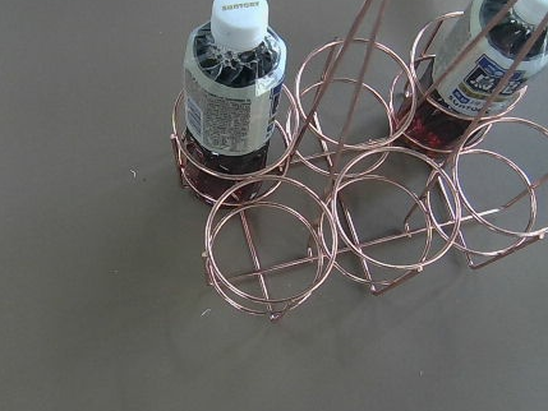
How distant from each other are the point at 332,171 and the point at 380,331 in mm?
139

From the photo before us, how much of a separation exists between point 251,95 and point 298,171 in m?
0.19

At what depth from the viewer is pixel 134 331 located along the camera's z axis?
47.1cm

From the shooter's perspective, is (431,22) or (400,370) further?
(431,22)

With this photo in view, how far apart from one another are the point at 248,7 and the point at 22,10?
32.8cm

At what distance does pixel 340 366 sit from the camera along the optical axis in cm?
47.7

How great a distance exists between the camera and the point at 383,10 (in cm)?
54.6

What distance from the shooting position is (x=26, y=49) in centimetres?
53.8

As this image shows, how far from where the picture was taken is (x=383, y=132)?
0.55 meters

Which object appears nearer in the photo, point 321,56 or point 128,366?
point 128,366

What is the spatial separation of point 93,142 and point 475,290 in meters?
0.35

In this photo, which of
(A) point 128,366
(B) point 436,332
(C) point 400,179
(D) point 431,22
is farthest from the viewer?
(D) point 431,22

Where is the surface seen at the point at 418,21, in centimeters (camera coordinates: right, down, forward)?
(13.7, -17.5, 58.4)

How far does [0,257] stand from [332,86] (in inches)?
12.86

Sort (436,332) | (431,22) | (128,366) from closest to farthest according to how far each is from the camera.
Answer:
(128,366)
(436,332)
(431,22)

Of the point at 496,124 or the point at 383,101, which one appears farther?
the point at 496,124

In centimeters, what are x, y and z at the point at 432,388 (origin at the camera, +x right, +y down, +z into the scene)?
(12.8, 14.8, 47.9)

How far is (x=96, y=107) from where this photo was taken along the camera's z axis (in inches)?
20.74

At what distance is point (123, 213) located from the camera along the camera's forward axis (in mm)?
500

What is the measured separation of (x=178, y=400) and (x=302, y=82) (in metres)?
0.30

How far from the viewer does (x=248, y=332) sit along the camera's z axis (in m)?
0.48

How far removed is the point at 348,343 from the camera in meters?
0.48

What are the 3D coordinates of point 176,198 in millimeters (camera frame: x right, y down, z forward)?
(-83, -6, 508)
